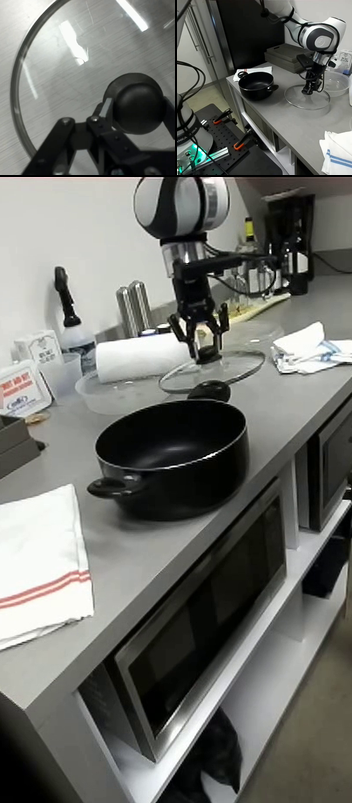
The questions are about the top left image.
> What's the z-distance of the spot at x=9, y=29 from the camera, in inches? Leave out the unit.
10.8
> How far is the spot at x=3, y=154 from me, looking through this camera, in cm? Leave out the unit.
28.8
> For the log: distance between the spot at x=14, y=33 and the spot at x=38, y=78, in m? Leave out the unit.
0.074
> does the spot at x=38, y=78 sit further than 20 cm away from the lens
Yes
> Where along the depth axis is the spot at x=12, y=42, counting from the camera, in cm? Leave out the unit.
27.5
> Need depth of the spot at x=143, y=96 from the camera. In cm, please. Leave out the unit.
14.6
